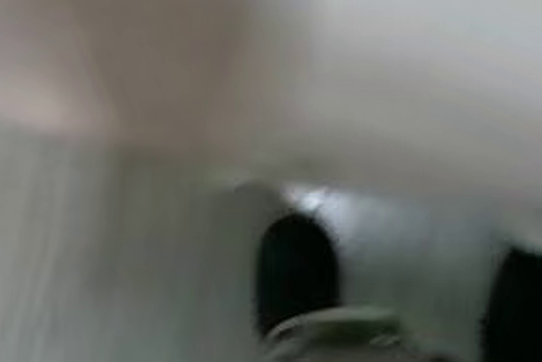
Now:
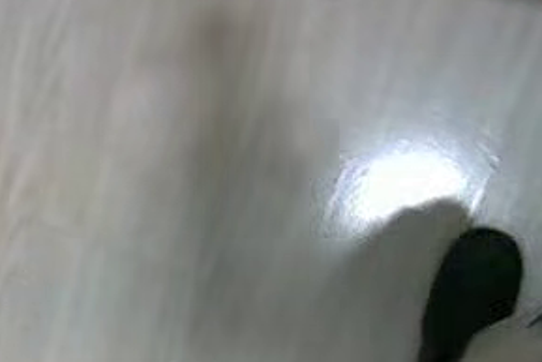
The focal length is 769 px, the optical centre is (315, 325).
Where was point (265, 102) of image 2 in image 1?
[64, 248]
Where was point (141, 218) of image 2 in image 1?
out of view
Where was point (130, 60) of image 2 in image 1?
out of view
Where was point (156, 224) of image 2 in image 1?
out of view
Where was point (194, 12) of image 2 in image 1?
out of view
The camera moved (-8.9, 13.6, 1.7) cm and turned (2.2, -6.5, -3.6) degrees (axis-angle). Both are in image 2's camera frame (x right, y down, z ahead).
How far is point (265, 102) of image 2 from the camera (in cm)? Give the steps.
In image 1: (64, 248)
Lens distortion: small
Without the rotation = (64, 248) rotated by (-2.2, 6.5, 3.6) degrees = (162, 267)
Disparity in y = 267 − 102 = 165 px
Pixels from centre = 267 − 325 = -58 px
Depth = (focal length × move down − pixels from centre × move ahead) / disparity = (769 × 13.6 − (-58) × 1.7) / 165 = (10458.4 − (-98.6)) / 165 = 10557 / 165 = 64.0 cm
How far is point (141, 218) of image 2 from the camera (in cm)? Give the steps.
In image 1: out of view, so can't triangulate
Estimated depth ≈ 66.7 cm
